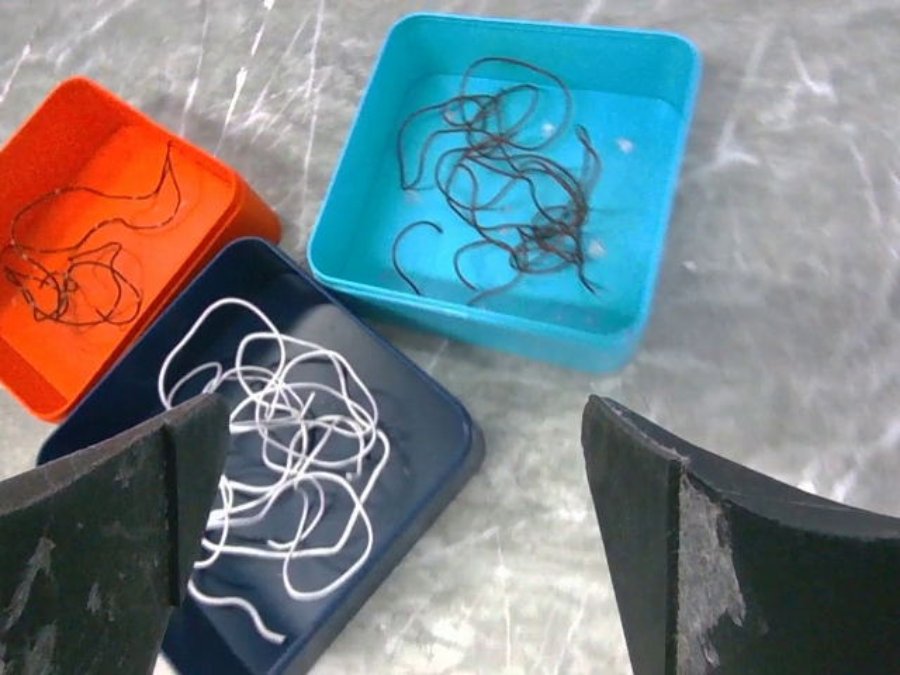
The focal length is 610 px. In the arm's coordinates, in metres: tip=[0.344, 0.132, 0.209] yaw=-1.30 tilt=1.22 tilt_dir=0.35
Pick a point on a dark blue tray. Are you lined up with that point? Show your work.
Dark blue tray: at (215, 643)
Spot straight below the gripper: (492, 488)
Offset right in the image ≈ -0.151 m
Offset up in the image ≈ -0.081 m
Image right, in the arm's axes = (cos(yaw), sin(yaw)) = (cos(-1.30), sin(-1.30)) = (0.267, -0.964)
Image up, in the arm's axes = (-sin(yaw), cos(yaw)) = (0.964, 0.267)
Move = offset right × image right + offset up × image up = -0.151 × (0.267, -0.964) + (-0.081) × (0.964, 0.267) = (-0.118, 0.124) m
Target = tip + move = (0.344, 0.132) + (-0.118, 0.124) = (0.226, 0.256) m
Distance to move = √((-0.118)² + 0.124²) = 0.171 m
Lined up (within 0.02 m)? 0.171 ≥ 0.02, so no
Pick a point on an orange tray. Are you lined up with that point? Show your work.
Orange tray: at (86, 144)
Spot straight below the gripper: (492, 488)
Offset right in the image ≈ -0.296 m
Offset up in the image ≈ 0.257 m
Image right, in the arm's axes = (cos(yaw), sin(yaw)) = (cos(-1.30), sin(-1.30)) = (0.267, -0.964)
Image up, in the arm's axes = (-sin(yaw), cos(yaw)) = (0.964, 0.267)
Move = offset right × image right + offset up × image up = -0.296 × (0.267, -0.964) + 0.257 × (0.964, 0.267) = (0.169, 0.354) m
Target = tip + move = (0.344, 0.132) + (0.169, 0.354) = (0.513, 0.486) m
Distance to move = √(0.169² + 0.354²) = 0.392 m
Lined up (within 0.02 m)? 0.392 ≥ 0.02, so no
